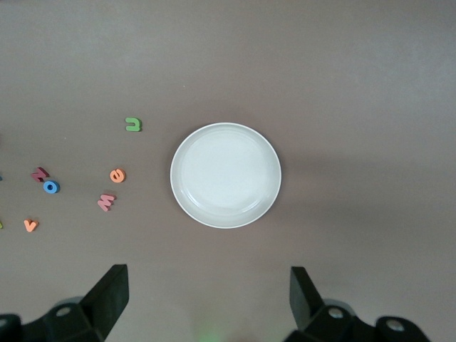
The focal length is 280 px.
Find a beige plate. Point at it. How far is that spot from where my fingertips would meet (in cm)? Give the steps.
Where the fingertips would meet: at (211, 272), depth: about 16.4 cm
Beige plate: at (225, 175), depth: about 51.2 cm
Ahead = object depth - fingertip depth = 51.2 - 16.4 = 34.8 cm
Right of the fingertips: about 0.3 cm
Down from the fingertips: about -5.3 cm
Total distance = sqrt(ahead^2 + right^2 + down^2) = sqrt(34.8^2 + 0.3^2 + (-5.3)^2) = 35.2 cm
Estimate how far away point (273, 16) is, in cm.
44.1
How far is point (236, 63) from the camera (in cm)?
46.2
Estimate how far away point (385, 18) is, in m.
0.442
